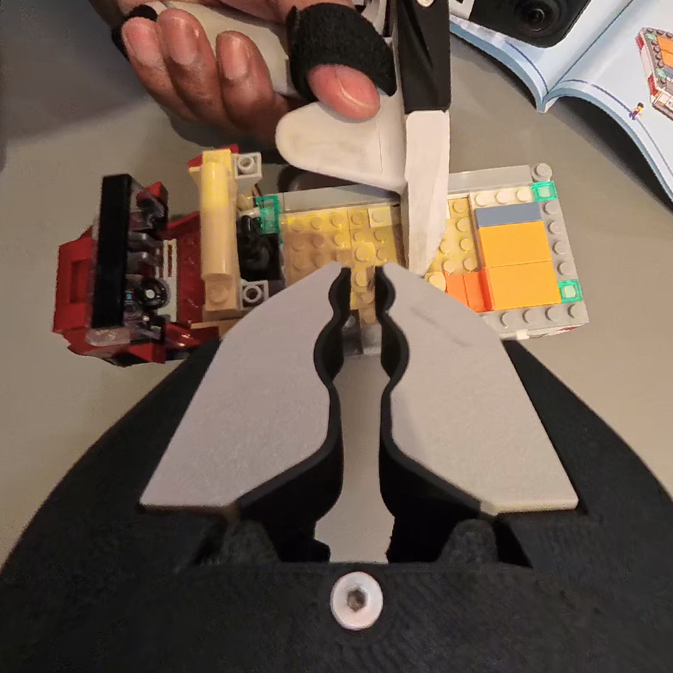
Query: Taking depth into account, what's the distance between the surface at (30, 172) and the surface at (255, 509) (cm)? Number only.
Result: 24.1
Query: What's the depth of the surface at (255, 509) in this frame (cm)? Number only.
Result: 6.8
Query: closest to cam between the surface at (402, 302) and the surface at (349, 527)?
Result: surface at (402, 302)
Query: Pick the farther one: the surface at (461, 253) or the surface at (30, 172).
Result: surface at (30, 172)
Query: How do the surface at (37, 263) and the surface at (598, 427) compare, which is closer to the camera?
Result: surface at (598, 427)
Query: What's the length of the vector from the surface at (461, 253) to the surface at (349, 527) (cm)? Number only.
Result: 13.7
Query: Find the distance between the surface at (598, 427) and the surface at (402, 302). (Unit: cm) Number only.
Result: 4.9
